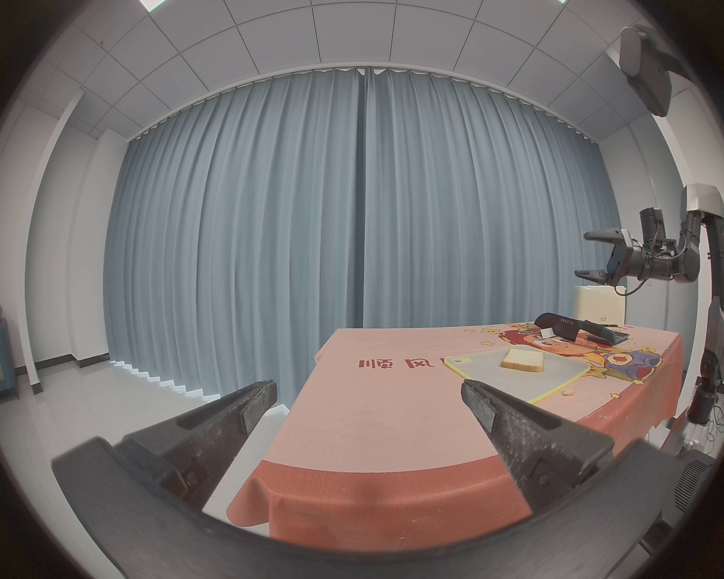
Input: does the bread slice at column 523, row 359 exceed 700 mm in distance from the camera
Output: No
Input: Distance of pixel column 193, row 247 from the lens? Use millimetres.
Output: I'd say 1179 mm.
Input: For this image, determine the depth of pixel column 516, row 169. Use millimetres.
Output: Pixel column 516, row 169 sits about 1159 mm away.
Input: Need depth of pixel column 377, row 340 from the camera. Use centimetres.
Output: It's roughly 54.0 cm from the lens.
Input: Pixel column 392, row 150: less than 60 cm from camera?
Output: No
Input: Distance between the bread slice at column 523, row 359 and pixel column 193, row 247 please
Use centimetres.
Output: I'd say 184.8 cm.
